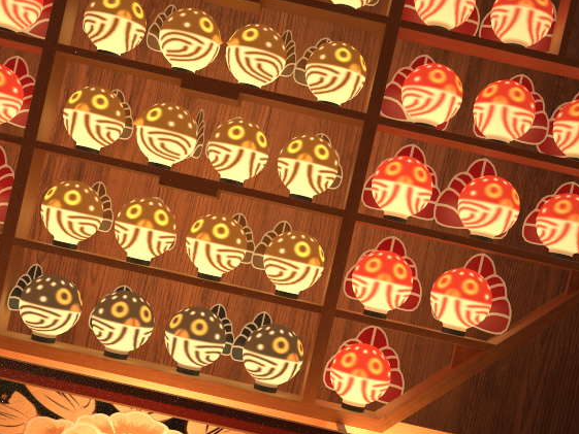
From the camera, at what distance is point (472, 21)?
7.15 ft

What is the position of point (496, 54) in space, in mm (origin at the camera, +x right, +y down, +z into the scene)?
(470, -369, 2092)

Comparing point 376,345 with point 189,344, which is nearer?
point 189,344

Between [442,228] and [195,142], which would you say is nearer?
[195,142]

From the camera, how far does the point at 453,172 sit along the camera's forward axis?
8.75 feet

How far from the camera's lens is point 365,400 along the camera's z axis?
2031 millimetres

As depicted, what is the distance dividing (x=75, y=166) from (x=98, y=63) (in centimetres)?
64

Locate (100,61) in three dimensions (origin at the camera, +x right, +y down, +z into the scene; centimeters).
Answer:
(-42, -34, 205)

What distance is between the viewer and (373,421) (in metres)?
2.01

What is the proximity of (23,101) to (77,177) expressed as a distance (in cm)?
53

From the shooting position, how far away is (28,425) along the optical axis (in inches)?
74.1

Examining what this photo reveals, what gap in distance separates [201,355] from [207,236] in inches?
10.4

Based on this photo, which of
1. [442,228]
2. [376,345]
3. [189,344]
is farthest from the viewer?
[442,228]

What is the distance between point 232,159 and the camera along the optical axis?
2.03m

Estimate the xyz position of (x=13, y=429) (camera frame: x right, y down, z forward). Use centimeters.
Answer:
(-57, 44, 188)

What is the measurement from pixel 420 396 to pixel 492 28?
2.82 feet

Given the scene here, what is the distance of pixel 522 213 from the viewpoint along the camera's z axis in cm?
266

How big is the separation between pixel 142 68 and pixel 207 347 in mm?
637

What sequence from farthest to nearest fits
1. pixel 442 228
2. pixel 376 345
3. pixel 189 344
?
1. pixel 442 228
2. pixel 376 345
3. pixel 189 344

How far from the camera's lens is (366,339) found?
84.6 inches

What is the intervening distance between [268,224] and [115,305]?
0.74 meters

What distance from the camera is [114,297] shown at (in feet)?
6.68
